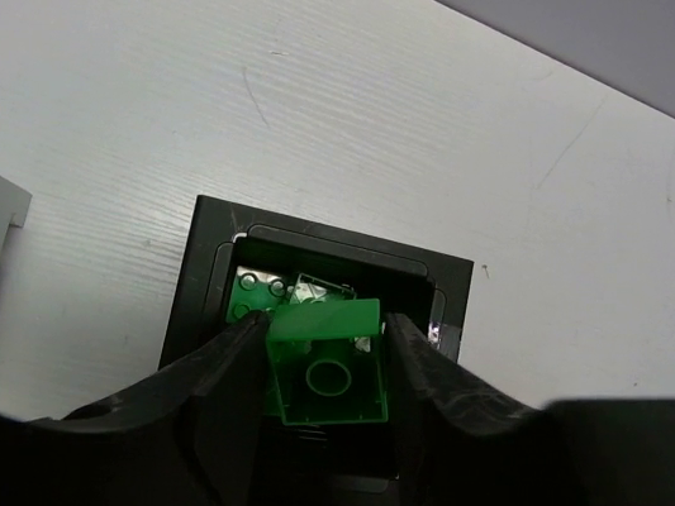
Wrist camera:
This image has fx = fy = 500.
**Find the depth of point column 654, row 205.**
15.0 inches

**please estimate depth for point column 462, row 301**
7.5 inches

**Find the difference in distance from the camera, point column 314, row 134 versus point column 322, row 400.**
6.5 inches

